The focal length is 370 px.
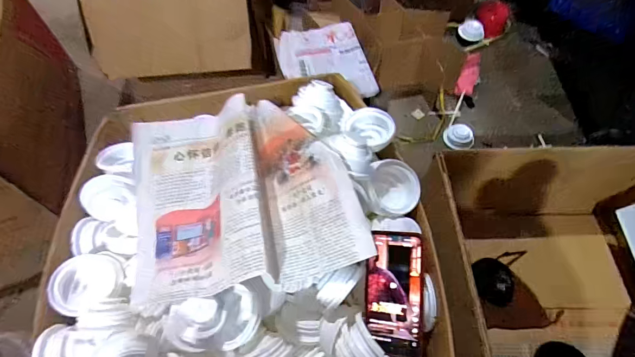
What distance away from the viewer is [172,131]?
1.843 feet

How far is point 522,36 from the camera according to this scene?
48.55 inches

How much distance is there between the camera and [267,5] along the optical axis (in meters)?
1.195

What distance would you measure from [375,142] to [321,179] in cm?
15.9

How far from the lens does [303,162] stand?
1.641ft

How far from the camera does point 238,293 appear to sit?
0.516m

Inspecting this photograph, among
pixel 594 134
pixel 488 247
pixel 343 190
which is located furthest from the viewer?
pixel 594 134

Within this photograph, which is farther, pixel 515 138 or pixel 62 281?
pixel 515 138

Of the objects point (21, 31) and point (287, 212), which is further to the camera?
point (21, 31)

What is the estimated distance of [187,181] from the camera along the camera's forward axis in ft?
1.745

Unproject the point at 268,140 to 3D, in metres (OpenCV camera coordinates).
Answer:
(-0.073, -0.057, 0.547)

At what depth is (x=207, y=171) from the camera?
0.537 metres

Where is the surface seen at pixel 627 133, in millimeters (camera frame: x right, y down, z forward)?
(783, -115, 933)

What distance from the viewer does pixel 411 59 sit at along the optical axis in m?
1.074

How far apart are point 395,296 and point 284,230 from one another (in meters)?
0.173

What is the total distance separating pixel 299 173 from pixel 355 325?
0.214 metres

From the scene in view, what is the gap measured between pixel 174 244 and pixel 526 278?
2.603ft

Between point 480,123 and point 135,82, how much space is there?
116.0 centimetres

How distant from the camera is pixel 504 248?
82.1 cm

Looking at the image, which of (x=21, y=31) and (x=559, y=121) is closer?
(x=21, y=31)

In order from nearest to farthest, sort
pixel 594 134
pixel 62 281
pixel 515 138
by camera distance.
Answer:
pixel 62 281, pixel 594 134, pixel 515 138

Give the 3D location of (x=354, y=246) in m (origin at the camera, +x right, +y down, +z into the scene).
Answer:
(0.045, 0.084, 0.454)

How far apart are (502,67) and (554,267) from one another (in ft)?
2.404
